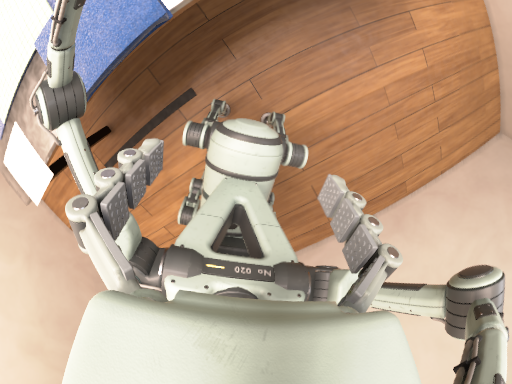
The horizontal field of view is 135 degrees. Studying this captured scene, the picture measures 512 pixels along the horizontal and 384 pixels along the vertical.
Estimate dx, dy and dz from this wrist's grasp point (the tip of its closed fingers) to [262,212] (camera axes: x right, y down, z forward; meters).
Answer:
(0.024, 0.070, 0.434)

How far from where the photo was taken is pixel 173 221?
66.05 inches

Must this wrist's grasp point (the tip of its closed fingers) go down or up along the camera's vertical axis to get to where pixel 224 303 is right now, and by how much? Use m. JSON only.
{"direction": "down", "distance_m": 0.041}

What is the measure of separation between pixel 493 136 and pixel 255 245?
107.72 inches

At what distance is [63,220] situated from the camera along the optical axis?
65.22 inches

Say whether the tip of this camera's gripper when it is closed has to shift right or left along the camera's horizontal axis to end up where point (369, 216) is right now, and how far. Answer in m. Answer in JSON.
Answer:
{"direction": "right", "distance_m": 0.073}

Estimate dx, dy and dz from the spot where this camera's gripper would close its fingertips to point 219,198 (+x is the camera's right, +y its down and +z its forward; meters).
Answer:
(-0.092, 0.033, 0.438)

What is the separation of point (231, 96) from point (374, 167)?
113.2cm

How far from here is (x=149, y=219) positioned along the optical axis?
5.448 feet

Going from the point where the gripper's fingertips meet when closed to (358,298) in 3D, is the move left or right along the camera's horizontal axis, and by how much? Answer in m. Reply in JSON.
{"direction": "right", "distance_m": 0.045}

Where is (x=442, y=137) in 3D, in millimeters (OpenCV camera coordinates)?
(1557, -455, 1311)

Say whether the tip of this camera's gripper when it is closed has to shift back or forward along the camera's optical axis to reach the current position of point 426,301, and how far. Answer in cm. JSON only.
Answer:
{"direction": "forward", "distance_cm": 5.8}

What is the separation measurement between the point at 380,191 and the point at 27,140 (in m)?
2.141

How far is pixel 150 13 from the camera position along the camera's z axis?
0.286 m

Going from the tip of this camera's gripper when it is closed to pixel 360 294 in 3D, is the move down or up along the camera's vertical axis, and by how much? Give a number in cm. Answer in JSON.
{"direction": "down", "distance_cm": 5.3}

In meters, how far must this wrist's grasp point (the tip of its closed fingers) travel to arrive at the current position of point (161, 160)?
0.059

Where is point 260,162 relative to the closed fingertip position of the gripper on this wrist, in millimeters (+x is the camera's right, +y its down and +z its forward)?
(21, -77, 526)

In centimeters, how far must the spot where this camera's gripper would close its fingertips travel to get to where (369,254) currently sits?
9.5

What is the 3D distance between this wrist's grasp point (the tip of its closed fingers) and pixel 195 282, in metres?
0.296

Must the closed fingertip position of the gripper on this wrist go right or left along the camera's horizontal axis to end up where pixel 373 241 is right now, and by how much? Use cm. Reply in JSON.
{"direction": "right", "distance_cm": 6.6}
